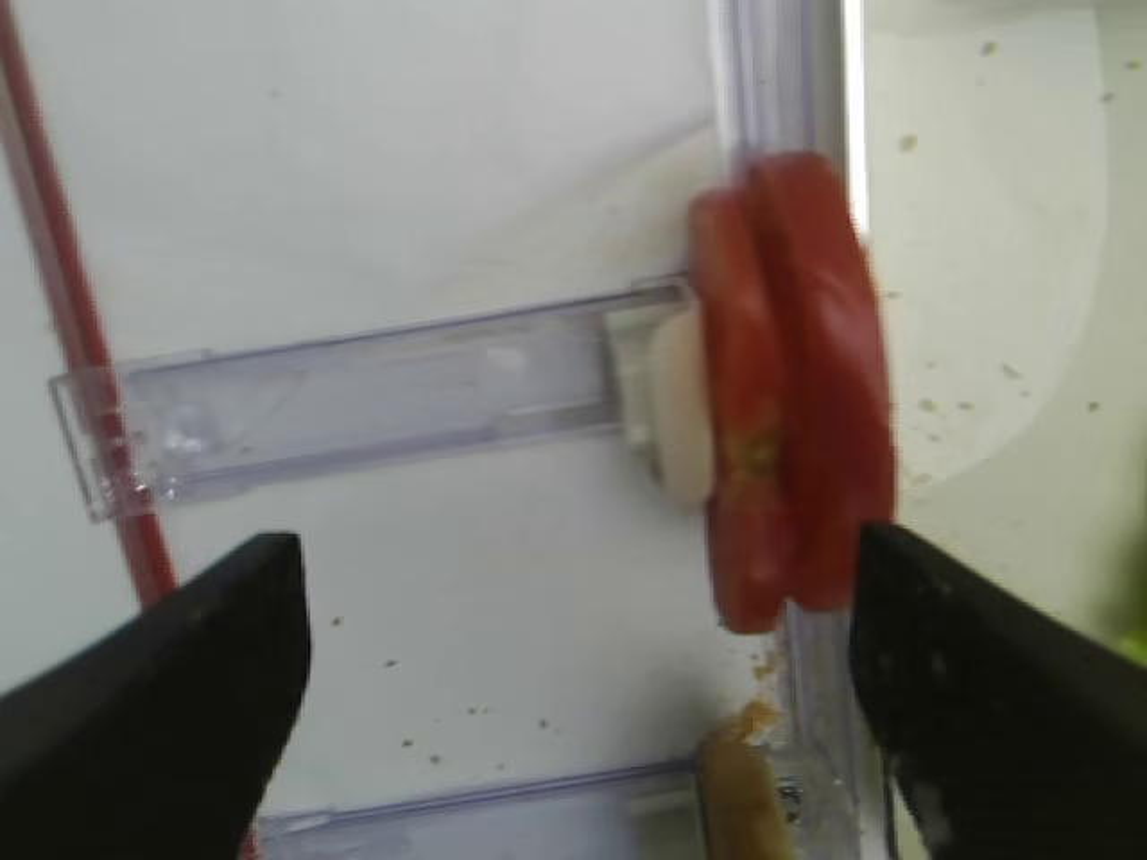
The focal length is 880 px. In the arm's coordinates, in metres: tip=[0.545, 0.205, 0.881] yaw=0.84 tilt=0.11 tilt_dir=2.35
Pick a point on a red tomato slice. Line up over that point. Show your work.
Red tomato slice: pixel (837, 457)
Spot straight below the gripper: (572, 391)
Gap right in the picture ~ 0.048 m
Gap up in the picture ~ 0.004 m
Picture right, in the arm's axes = (cos(yaw), sin(yaw)) = (cos(0.84), sin(0.84)) = (0.667, 0.745)
Picture up, in the arm's axes = (-sin(yaw), cos(yaw)) = (-0.745, 0.667)
Move = gap right * picture right + gap up * picture up = 0.048 * (0.667, 0.745) + 0.004 * (-0.745, 0.667) = (0.029, 0.038) m
Target = tip + move = (0.545, 0.205) + (0.029, 0.038) = (0.574, 0.243) m
Distance to move = sqrt(0.029**2 + 0.038**2) = 0.048 m
Lined up already (within 0.02 m)? 0.048 >= 0.02, so no
